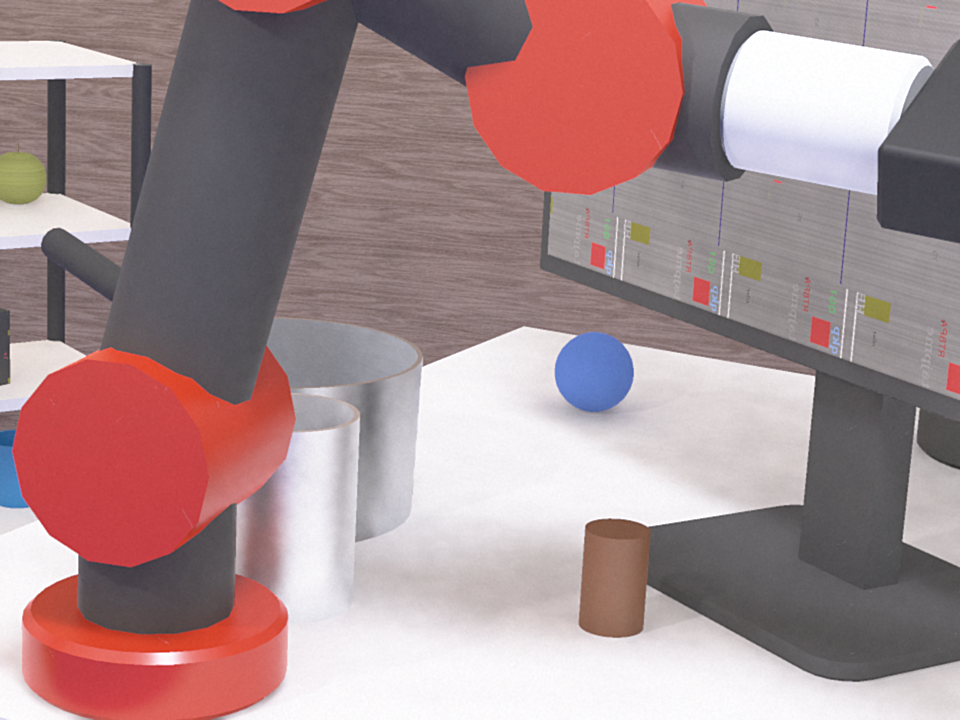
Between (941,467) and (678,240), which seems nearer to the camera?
(678,240)

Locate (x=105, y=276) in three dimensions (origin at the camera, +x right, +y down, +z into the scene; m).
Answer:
(-0.242, -0.054, 1.372)

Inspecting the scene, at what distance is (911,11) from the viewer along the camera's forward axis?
1.07m

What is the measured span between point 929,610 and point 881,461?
83mm

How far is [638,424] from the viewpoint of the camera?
1492 mm

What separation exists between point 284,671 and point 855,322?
35.7cm

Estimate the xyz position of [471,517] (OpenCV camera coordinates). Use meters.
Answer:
(-0.005, 0.094, 1.274)

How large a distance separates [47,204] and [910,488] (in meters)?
1.27

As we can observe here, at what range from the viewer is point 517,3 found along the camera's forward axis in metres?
0.91

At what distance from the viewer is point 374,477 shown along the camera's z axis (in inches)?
47.95

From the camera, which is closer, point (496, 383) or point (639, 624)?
point (639, 624)

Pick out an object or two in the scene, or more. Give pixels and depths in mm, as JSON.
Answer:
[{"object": "cylinder", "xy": [614, 577], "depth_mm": 1089}]

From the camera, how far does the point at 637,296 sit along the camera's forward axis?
1.29 m

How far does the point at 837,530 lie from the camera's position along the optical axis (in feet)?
3.84

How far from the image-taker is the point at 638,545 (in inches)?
42.83

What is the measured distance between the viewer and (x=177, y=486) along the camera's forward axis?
0.94 m

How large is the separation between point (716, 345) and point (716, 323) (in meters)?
2.33

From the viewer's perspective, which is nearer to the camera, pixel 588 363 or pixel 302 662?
pixel 302 662
